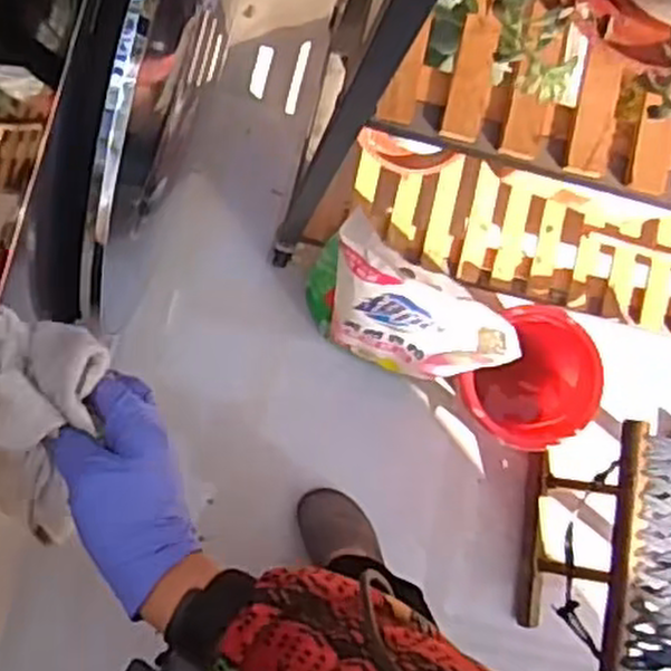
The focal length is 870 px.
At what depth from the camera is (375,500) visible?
4.417ft

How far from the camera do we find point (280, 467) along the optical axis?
1387mm

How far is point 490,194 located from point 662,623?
1.893 ft

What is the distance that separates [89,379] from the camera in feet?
1.629

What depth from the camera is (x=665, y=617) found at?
1064mm

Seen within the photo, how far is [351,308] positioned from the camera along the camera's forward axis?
1121 millimetres

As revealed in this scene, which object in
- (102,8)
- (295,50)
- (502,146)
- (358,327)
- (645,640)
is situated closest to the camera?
(102,8)

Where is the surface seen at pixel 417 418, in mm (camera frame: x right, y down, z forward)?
(120, 123, 1309)

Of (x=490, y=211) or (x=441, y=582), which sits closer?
(x=490, y=211)

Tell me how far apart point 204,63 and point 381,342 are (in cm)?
43.1

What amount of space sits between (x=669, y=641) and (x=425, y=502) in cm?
38.7

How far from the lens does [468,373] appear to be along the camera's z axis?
1.158 meters

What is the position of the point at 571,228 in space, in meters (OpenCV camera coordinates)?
(0.322, -0.148, 1.215)

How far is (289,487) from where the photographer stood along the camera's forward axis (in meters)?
1.383

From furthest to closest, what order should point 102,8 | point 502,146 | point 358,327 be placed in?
point 358,327
point 502,146
point 102,8

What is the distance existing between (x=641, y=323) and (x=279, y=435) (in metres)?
0.560

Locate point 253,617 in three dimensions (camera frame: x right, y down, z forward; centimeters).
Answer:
(-4.0, 13.6, 42.0)

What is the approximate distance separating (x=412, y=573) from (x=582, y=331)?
1.462ft

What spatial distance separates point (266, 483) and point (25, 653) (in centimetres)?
44.9

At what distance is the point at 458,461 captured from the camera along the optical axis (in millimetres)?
1302

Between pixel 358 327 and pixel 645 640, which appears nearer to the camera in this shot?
pixel 645 640

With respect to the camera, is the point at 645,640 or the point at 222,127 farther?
the point at 222,127

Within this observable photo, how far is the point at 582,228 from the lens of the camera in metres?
1.217
